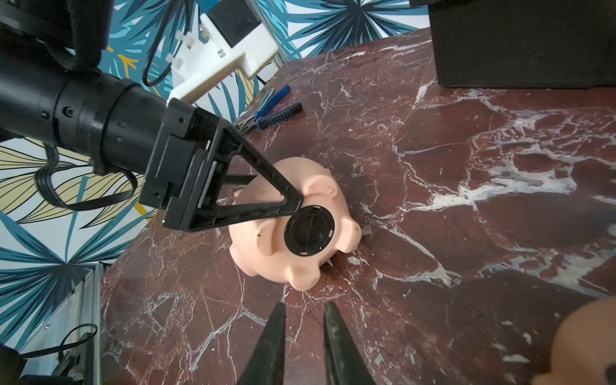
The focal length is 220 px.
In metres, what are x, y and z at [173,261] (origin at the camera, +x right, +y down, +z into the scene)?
(-0.225, 0.117, 0.376)

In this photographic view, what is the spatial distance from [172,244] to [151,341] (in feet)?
0.50

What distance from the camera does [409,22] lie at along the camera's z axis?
41.7 cm

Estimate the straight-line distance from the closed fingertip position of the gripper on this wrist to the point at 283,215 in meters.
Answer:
0.07

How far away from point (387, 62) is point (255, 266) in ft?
1.26

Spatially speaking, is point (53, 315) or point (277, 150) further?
point (53, 315)

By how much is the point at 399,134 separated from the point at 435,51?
0.301 ft

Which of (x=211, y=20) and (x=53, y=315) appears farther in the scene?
(x=53, y=315)

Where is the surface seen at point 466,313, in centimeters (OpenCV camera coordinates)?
(11.6, 8.2, 15.3)

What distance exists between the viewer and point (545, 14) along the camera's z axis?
0.17 meters

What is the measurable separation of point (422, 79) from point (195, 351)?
1.445 feet

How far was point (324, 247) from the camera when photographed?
191mm

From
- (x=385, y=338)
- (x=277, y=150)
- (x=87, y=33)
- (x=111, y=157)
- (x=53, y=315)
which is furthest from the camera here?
(x=53, y=315)

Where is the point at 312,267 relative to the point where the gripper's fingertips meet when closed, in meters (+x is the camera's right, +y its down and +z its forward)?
(0.008, 0.014, 0.096)

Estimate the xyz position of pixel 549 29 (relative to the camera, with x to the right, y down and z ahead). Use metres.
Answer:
(0.202, -0.122, 0.177)

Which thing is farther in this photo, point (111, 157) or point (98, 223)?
point (98, 223)

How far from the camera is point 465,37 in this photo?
0.22m

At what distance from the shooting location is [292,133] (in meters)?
0.41

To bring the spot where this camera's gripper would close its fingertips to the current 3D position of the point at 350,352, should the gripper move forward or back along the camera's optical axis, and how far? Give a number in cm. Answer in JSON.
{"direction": "back", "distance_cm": 2.8}

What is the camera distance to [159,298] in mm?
339

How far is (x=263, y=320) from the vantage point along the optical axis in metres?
0.23

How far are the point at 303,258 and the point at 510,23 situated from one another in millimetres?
262

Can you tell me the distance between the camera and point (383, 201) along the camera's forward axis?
0.769 feet

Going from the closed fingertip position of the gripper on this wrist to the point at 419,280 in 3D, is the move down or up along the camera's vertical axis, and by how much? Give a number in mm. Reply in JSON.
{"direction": "down", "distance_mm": 19}

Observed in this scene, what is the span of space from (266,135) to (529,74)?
387mm

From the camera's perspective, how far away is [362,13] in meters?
0.46

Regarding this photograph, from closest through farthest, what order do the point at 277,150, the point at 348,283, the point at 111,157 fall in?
1. the point at 111,157
2. the point at 348,283
3. the point at 277,150
